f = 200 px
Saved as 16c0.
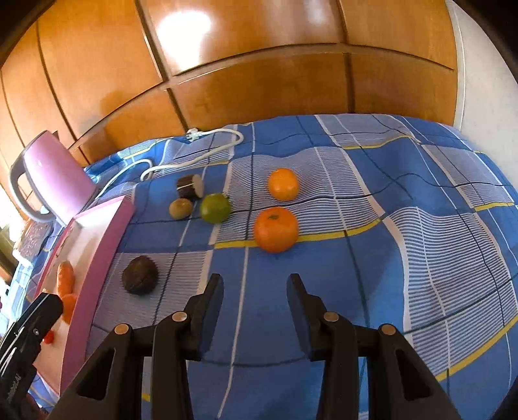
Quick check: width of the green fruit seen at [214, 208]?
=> My estimate is 0.034 metres.
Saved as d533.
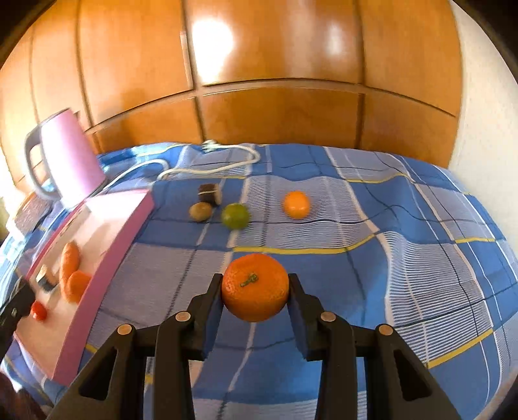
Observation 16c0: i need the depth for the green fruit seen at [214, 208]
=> That's 0.202 metres.
